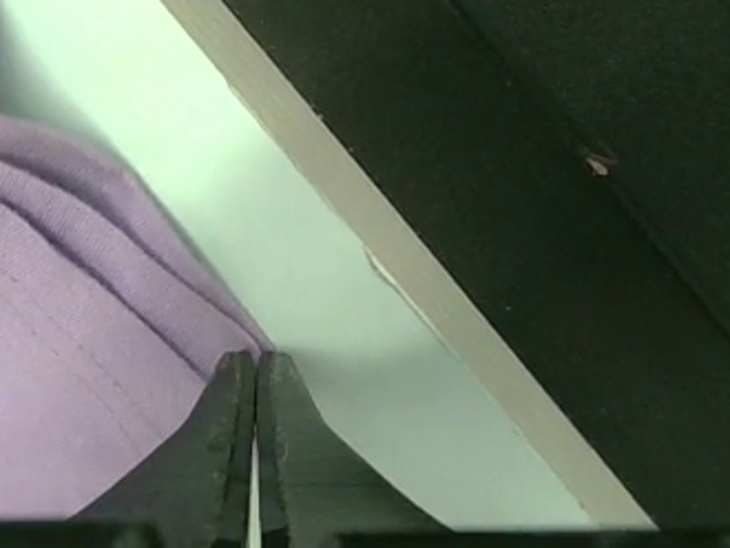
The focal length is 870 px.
Input: Let me know the depth of the point at column 436, row 153. In mm, please. Digits only.
Output: 133
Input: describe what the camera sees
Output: Two dark gripper fingers are at the edge of a folded light purple fabric on a pale surface, with a beige strip and a dark area to the right.
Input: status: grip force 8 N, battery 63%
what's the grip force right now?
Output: Grip force is 8 N.
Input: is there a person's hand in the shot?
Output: No, there's no hand in view.
Input: How far back from the lens is point column 720, row 16 (mm)? Digits only.
Output: 107
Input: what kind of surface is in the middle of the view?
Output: A smooth, pale greenish-white surface with a beige edge running diagonally.
